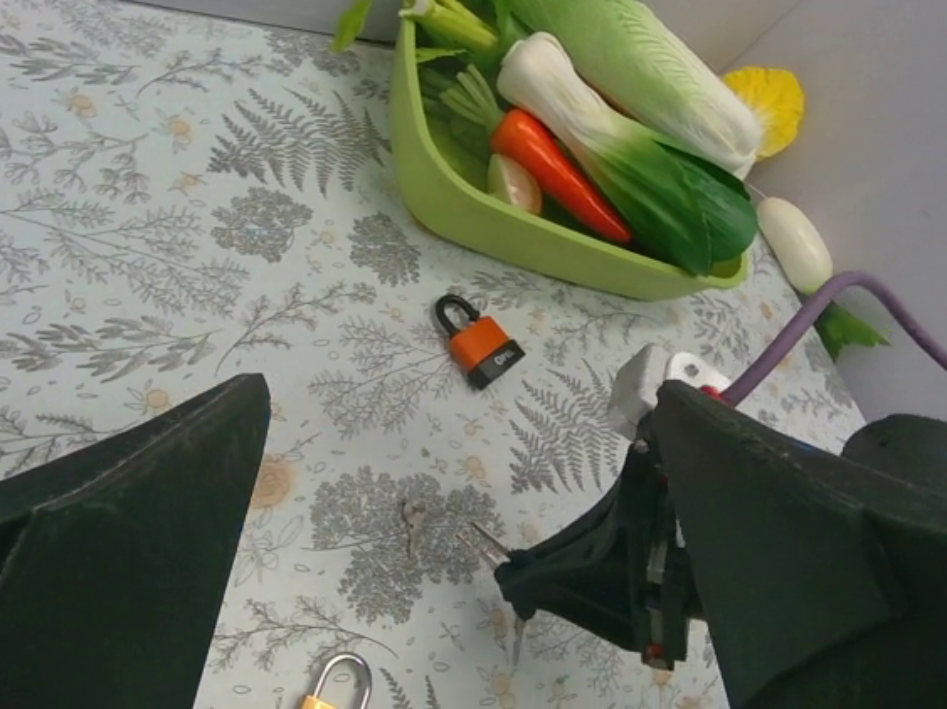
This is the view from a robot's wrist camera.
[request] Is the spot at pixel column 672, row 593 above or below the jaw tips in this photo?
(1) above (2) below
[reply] 2
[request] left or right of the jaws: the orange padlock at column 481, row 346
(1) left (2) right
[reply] 2
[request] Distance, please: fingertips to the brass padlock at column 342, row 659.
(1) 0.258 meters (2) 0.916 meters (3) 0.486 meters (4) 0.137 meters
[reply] 1
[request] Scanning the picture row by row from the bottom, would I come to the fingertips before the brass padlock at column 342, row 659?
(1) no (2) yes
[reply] 1
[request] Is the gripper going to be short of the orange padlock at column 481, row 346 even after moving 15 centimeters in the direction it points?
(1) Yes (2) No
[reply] 1
